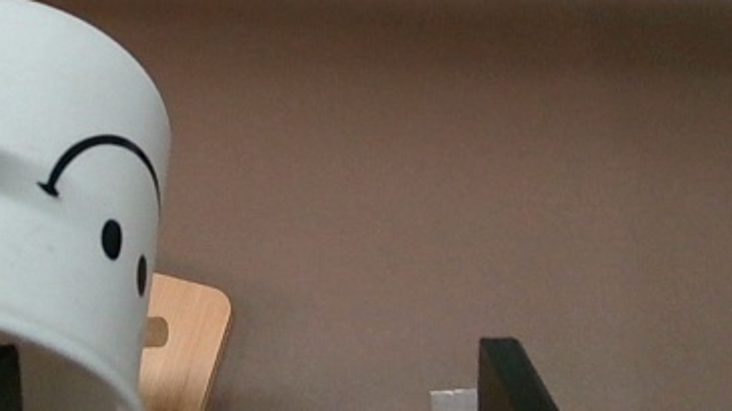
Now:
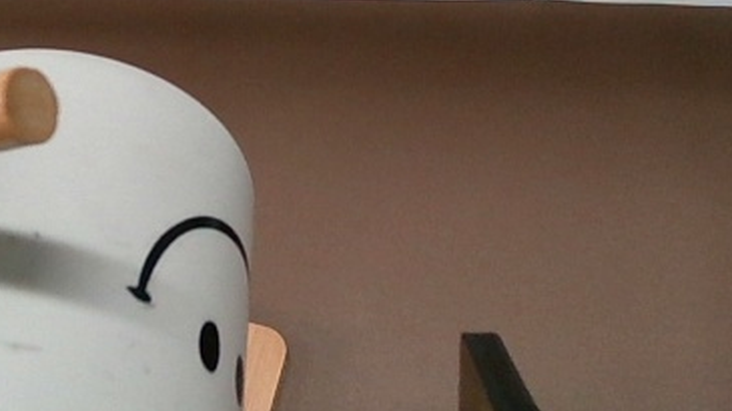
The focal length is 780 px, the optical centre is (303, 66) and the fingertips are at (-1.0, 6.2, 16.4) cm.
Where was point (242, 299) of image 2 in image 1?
[149, 211]
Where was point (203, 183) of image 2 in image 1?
[115, 109]
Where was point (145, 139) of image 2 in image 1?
[62, 67]
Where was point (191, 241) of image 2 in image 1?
[100, 154]
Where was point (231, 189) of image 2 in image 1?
[144, 118]
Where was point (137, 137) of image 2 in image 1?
[55, 65]
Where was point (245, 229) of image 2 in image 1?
[157, 155]
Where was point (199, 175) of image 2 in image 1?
[112, 102]
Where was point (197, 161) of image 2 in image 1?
[111, 90]
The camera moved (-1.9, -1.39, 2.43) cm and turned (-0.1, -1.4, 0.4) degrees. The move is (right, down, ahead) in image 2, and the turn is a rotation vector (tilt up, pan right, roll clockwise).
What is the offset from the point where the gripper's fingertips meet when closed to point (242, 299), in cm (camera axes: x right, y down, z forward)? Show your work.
Same point in image 1: (149, 211)
Lens distortion: small
Without the rotation = (149, 211) rotated by (0.1, 1.4, -0.4) degrees = (170, 210)
Parallax in y = 210 - 299 = -89 px
Pixels from centre = 210 - 66 = 144 px
Depth = (focal length × move down - pixels from centre × move ahead) / parallax = (780 × (-1.39) - 144 × 2.43) / (-89) = (-1084.2 - 349.92) / (-89) = -1434.12 / (-89) = 16.1 cm
Right of the camera = (x - centre x) × depth / focal length = (242 - 303) × 16.1 / 780 = -1.3 cm
Down from the camera = (y - centre y) × depth / focal length = (299 - 66) × 16.1 / 780 = 4.8 cm
Offset = (right, down, depth) - fingertips = (-1.3, 4.8, 16.1) - (-1.0, 6.2, 16.4) = (-0.3, -1.4, -0.3) cm
Between the fingers? maybe
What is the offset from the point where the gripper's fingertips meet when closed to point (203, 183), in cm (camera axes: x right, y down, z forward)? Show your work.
Same point in image 1: (115, 109)
Lens distortion: small
Without the rotation = (115, 109) rotated by (0.1, 1.4, -0.4) degrees = (135, 109)
Parallax in y = 109 - 183 = -74 px
Pixels from centre = 109 - 66 = 43 px
Depth = (focal length × move down - pixels from centre × move ahead) / parallax = (780 × (-1.39) - 43 × 2.43) / (-74) = (-1084.2 - 104.49) / (-74) = -1188.69 / (-74) = 16.1 cm
Right of the camera = (x - centre x) × depth / focal length = (203 - 303) × 16.1 / 780 = -2.1 cm
Down from the camera = (y - centre y) × depth / focal length = (183 - 66) × 16.1 / 780 = 2.4 cm
Offset = (right, down, depth) - fingertips = (-2.1, 2.4, 16.1) - (-1.0, 6.2, 16.4) = (-1.1, -3.8, -0.3) cm
Between the fingers? no
